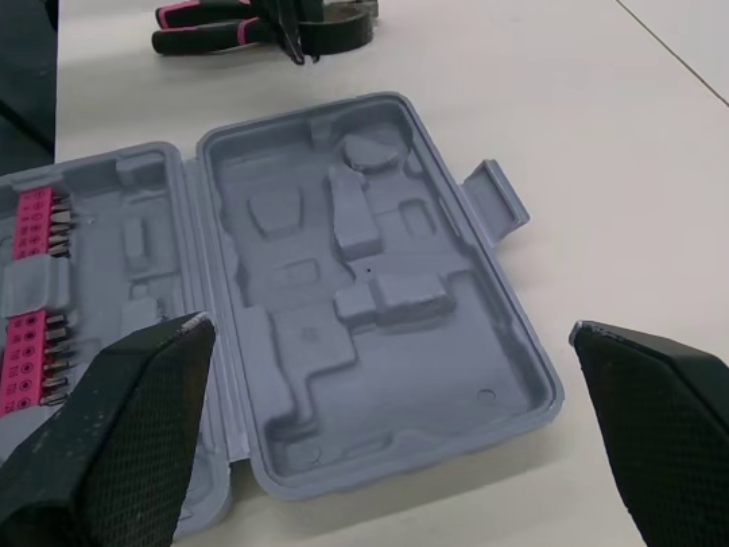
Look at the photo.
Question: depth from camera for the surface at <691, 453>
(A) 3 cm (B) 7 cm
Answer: B

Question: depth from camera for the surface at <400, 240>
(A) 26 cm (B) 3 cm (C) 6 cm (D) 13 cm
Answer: A

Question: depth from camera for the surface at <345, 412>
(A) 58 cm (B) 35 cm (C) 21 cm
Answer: C

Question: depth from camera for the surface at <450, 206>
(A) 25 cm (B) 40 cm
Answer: A

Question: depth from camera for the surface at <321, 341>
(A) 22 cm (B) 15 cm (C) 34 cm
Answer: A

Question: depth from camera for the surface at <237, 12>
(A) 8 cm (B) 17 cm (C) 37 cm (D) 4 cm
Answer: C

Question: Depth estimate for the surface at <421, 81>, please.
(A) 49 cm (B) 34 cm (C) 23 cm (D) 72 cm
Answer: B

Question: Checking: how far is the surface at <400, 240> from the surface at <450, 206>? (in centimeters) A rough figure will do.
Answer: 3 cm

